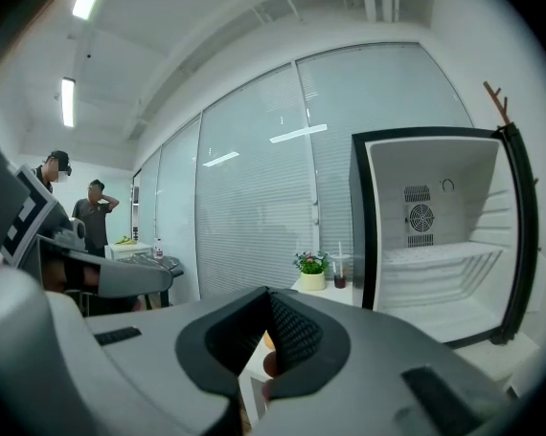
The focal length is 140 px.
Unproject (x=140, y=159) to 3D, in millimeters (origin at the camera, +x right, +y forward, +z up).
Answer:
(-3053, 2445, 1361)

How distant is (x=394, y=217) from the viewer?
0.369 meters

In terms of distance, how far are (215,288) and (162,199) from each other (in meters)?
1.447

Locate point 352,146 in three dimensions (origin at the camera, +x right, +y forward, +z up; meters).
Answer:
(0.168, 0.262, 0.148)

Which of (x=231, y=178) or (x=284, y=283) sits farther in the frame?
(x=231, y=178)

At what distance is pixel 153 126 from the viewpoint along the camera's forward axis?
7.018ft

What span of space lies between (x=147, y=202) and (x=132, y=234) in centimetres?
173.1

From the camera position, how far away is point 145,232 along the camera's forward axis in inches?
80.55

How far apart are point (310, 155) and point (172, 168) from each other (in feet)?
5.592

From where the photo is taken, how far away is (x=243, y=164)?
3.325 feet

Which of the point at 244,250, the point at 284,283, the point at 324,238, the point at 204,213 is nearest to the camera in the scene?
the point at 324,238

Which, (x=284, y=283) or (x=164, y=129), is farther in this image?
(x=164, y=129)

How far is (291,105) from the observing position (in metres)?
0.840

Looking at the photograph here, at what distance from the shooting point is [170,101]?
1828mm

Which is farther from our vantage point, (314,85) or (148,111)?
(148,111)

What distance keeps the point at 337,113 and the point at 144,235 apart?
3216mm

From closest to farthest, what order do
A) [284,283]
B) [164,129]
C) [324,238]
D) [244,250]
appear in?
[324,238], [284,283], [244,250], [164,129]

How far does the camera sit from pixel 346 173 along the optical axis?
2.311ft

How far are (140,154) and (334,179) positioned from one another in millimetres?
4113

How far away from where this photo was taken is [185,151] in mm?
1424

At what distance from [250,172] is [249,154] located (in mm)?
145

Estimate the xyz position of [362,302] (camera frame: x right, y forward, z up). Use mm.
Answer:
(170, 228, -160)

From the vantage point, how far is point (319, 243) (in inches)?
29.59
